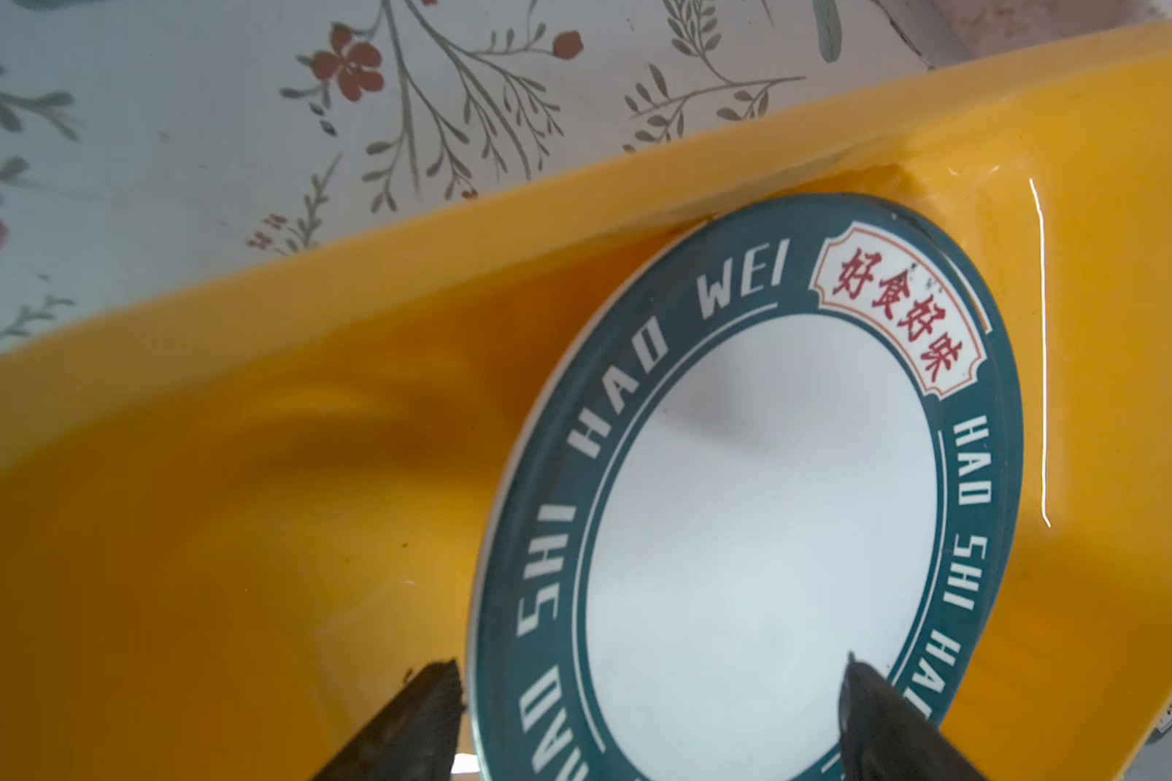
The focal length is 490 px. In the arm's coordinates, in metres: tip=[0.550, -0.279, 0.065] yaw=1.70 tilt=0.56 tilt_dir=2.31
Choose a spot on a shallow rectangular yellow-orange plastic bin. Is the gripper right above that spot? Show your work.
Shallow rectangular yellow-orange plastic bin: at (248, 445)
Spot straight below the gripper: (599, 631)
Error right in the image ≈ -0.067 m
Error up in the image ≈ 0.042 m
Image right, in the arm's axes = (cos(yaw), sin(yaw)) = (cos(1.70), sin(1.70)) = (-0.129, 0.992)
Image up, in the arm's axes = (-sin(yaw), cos(yaw)) = (-0.992, -0.129)
Move = error right × image right + error up × image up = -0.067 × (-0.129, 0.992) + 0.042 × (-0.992, -0.129) = (-0.033, -0.072) m
Goal = tip + move = (0.550, -0.279) + (-0.033, -0.072) = (0.517, -0.351) m
Distance to move = √((-0.033)² + (-0.072)²) = 0.079 m
Lined up (within 0.02 m)? 0.079 ≥ 0.02, so no
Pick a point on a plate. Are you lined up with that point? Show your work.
Plate: at (759, 494)
Spot straight below the gripper: (599, 631)
Error right in the image ≈ 0.050 m
Error up in the image ≈ 0.022 m
Image right, in the arm's axes = (cos(yaw), sin(yaw)) = (cos(1.70), sin(1.70)) = (-0.129, 0.992)
Image up, in the arm's axes = (-sin(yaw), cos(yaw)) = (-0.992, -0.129)
Move = error right × image right + error up × image up = 0.050 × (-0.129, 0.992) + 0.022 × (-0.992, -0.129) = (-0.028, 0.047) m
Goal = tip + move = (0.550, -0.279) + (-0.028, 0.047) = (0.522, -0.232) m
Distance to move = √((-0.028)² + 0.047²) = 0.055 m
Lined up (within 0.02 m)? 0.055 ≥ 0.02, so no
